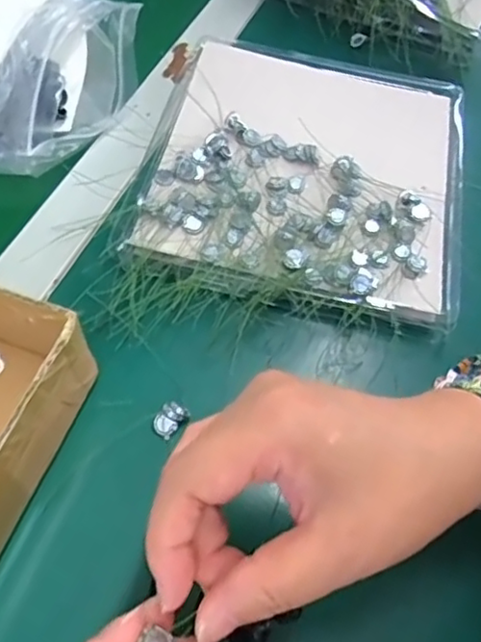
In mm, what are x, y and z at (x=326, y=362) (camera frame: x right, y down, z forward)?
(51, 24, 370)

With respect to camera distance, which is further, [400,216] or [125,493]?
[400,216]

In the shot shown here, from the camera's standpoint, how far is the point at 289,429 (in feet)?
0.661

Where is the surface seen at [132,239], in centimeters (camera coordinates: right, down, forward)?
(-6.5, -5.0, 37.3)

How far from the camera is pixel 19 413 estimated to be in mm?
276

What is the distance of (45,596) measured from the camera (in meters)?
0.316

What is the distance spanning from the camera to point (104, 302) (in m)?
0.358

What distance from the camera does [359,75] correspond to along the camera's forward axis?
45.6cm

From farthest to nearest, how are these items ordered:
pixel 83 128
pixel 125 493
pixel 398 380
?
pixel 83 128
pixel 398 380
pixel 125 493

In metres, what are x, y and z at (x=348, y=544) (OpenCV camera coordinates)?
(0.034, 0.069, 0.203)

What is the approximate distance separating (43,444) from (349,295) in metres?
0.181

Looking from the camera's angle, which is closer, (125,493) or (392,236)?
(125,493)

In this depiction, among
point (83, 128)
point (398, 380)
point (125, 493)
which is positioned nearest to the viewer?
point (125, 493)

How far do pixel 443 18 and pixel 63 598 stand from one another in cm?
46.0

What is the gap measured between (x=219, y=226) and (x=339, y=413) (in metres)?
0.192

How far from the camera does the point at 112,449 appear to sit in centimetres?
33.8

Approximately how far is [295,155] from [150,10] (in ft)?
0.845

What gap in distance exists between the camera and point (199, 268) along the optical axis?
14.36 inches

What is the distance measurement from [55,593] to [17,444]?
8.4 centimetres

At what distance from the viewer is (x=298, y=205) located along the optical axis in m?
0.385

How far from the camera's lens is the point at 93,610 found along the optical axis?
0.322 m

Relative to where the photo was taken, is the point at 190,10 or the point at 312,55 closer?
the point at 312,55

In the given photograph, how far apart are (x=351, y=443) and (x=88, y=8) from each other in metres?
0.388
